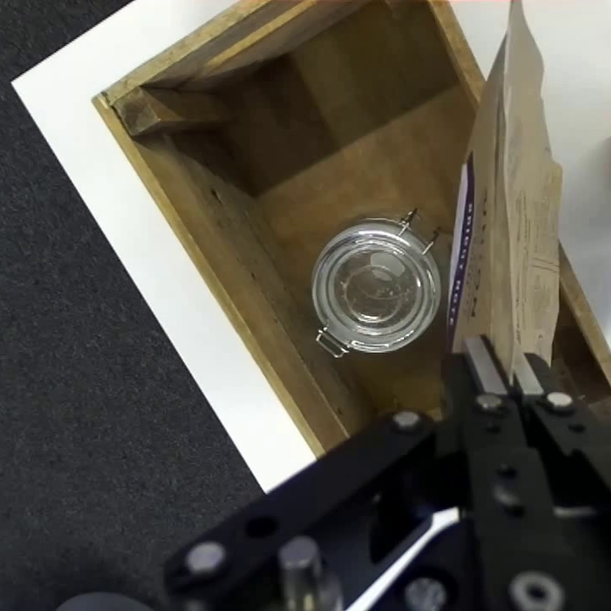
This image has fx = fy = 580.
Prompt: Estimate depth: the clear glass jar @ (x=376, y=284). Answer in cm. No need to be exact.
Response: 42 cm

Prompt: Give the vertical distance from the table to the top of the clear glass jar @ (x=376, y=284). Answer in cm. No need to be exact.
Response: 10 cm

